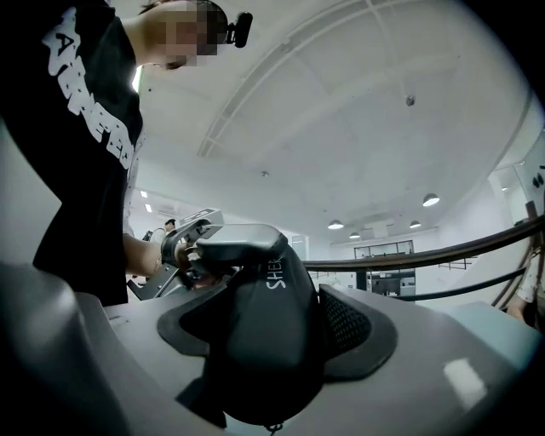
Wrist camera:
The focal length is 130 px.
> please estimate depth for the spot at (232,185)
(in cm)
361.1 cm
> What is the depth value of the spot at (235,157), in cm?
320.7 cm
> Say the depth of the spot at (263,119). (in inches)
88.6 in
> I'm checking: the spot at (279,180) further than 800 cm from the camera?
no
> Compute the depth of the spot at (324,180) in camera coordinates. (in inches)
148.0 in
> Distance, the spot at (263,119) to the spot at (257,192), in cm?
217.3 cm
